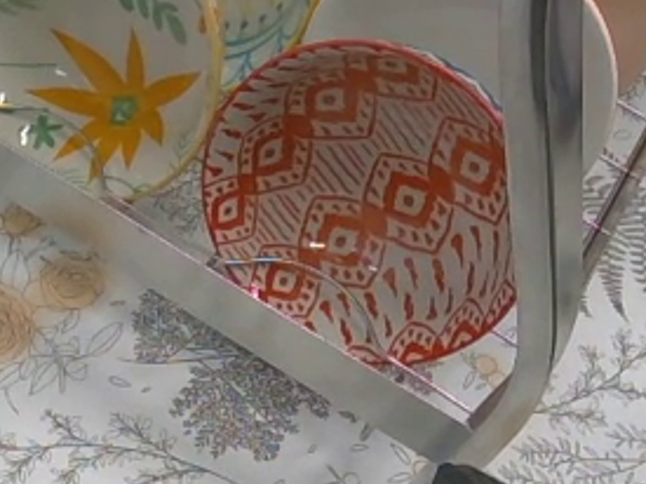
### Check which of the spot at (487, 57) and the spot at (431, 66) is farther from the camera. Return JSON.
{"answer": "spot at (487, 57)"}

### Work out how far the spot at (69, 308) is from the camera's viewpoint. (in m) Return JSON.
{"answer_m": 0.374}

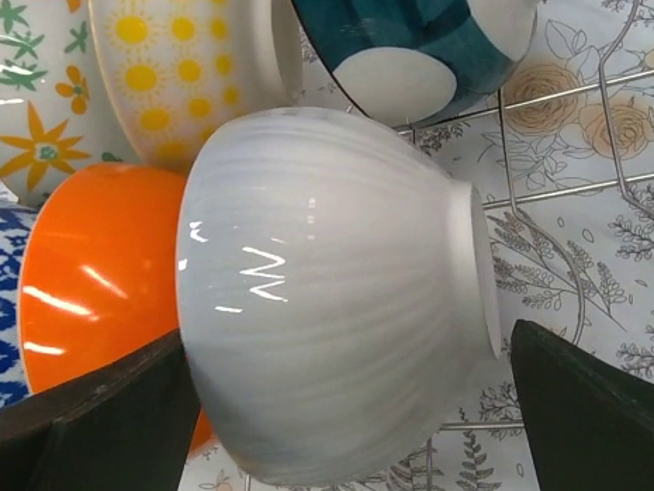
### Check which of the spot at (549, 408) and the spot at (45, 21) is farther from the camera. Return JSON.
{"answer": "spot at (45, 21)"}

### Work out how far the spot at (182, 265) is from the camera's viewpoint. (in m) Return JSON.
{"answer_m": 0.130}

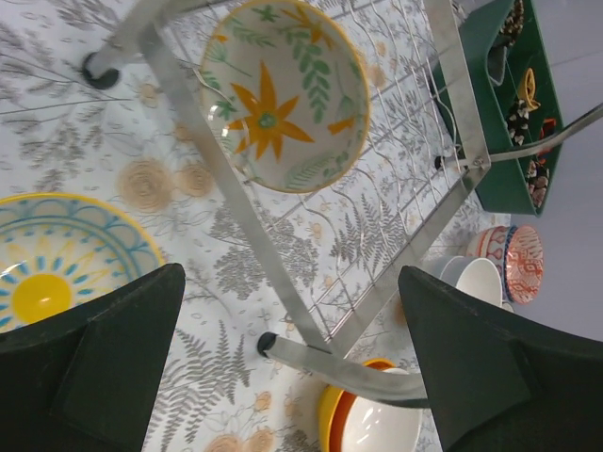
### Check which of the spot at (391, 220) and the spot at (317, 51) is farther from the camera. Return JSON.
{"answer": "spot at (391, 220)"}

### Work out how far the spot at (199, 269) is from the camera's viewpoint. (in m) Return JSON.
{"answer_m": 0.302}

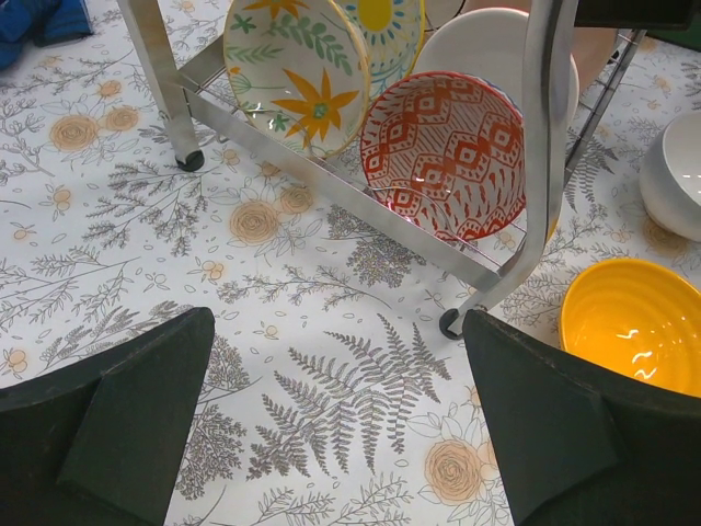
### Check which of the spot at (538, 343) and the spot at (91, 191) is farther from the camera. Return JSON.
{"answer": "spot at (91, 191)"}

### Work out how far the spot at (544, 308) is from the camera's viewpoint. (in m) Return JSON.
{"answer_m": 0.345}

